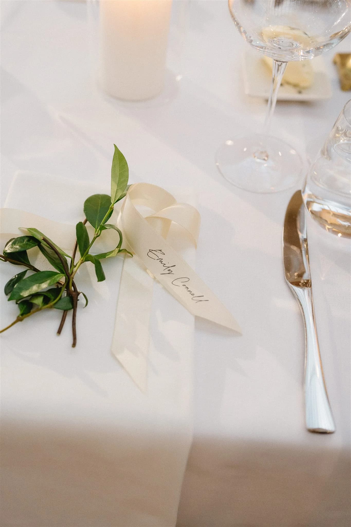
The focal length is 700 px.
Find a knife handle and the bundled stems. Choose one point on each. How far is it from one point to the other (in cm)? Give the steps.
Knife handle: at (313, 370), depth ≈ 55.8 cm
Bundled stems: at (69, 289), depth ≈ 55.2 cm
Gap across the image ≈ 20.4 cm
Depth gap = 55.8 - 55.2 = 0.6 cm
Distance = √(gap across the image² + depth gap²) = √(20.4² + 0.6²) = 20.4 cm
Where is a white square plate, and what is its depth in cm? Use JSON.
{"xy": [286, 90], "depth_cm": 79.4}
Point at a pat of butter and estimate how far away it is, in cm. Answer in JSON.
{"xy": [296, 72], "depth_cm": 79.6}
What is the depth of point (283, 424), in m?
0.54
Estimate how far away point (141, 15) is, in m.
0.71
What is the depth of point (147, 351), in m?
0.54
